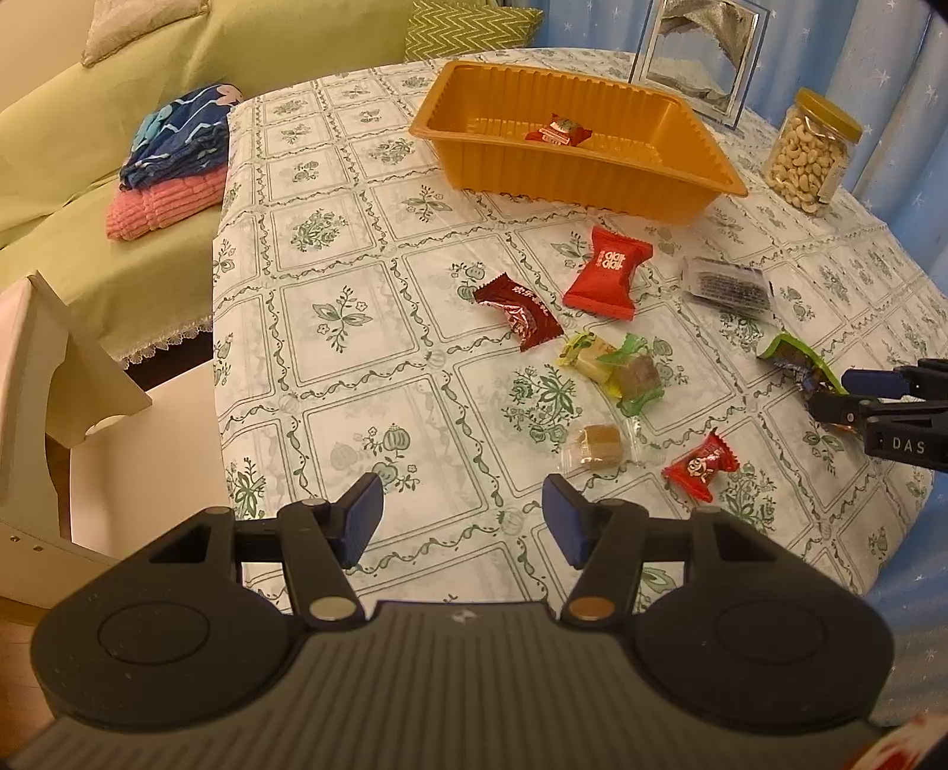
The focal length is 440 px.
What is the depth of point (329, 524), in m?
0.095
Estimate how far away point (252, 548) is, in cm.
8.4
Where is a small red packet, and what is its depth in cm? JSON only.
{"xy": [600, 289], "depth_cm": 26.9}
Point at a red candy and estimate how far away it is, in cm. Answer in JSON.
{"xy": [531, 321], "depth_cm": 25.6}
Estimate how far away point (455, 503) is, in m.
0.206
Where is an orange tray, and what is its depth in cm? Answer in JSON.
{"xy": [481, 113], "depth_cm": 43.0}
